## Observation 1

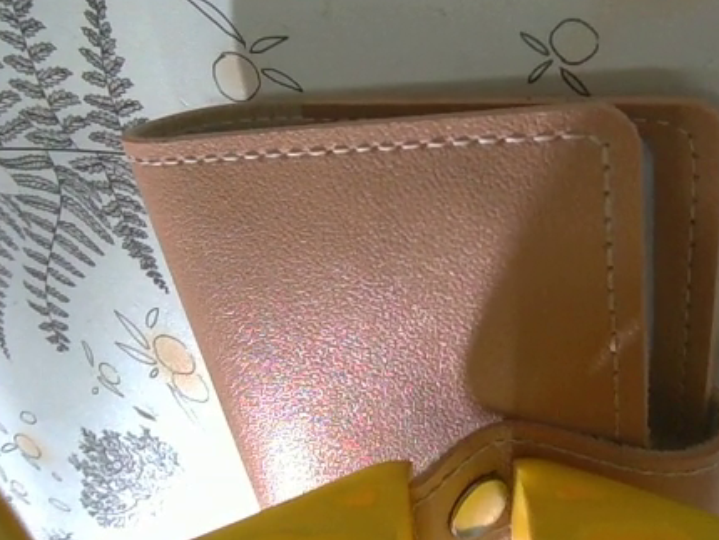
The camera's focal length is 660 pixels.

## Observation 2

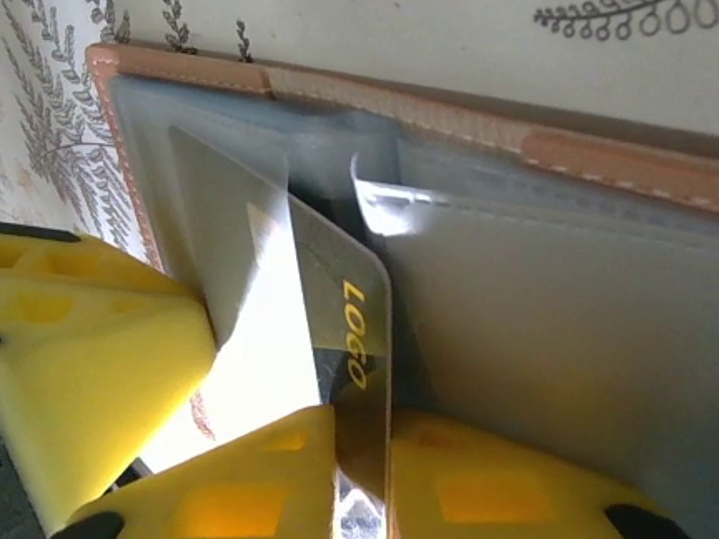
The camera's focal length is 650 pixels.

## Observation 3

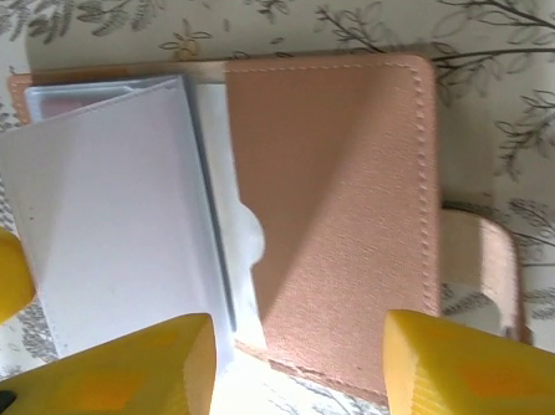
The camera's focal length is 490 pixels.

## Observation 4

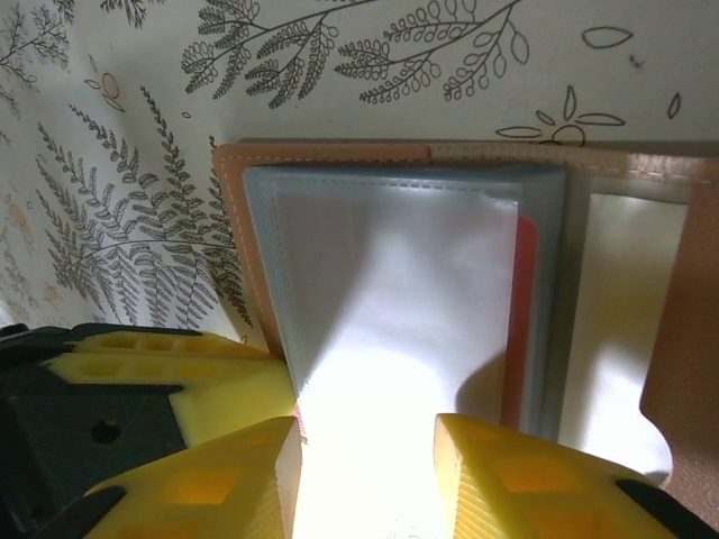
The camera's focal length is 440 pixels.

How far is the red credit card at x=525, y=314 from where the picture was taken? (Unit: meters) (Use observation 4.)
0.079 m.
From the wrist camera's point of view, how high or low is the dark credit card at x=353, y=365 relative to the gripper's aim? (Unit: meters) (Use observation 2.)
Up: 0.014 m.
